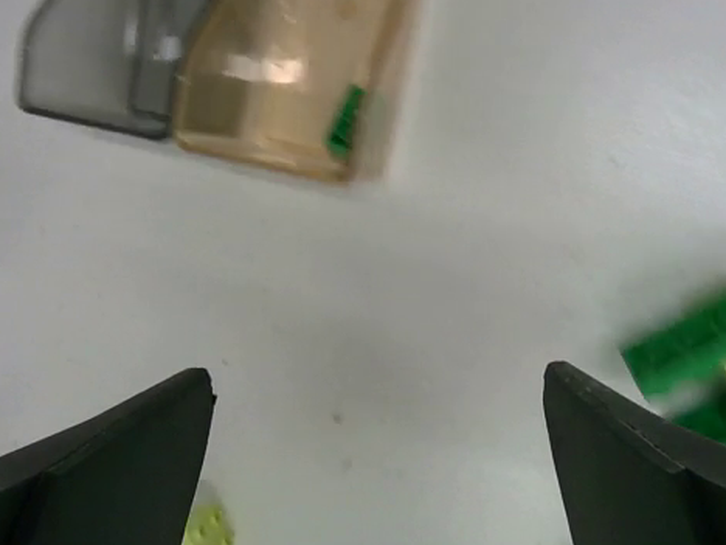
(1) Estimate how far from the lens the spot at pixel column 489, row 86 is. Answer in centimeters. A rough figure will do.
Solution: 28cm
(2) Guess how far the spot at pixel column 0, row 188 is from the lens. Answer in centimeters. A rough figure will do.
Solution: 37cm
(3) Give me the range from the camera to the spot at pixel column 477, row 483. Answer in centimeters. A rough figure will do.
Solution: 31cm
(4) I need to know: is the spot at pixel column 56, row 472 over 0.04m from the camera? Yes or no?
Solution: yes
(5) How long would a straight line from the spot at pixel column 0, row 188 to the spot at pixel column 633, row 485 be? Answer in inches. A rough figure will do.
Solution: 15in
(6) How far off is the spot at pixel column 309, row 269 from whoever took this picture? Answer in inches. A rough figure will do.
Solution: 13in
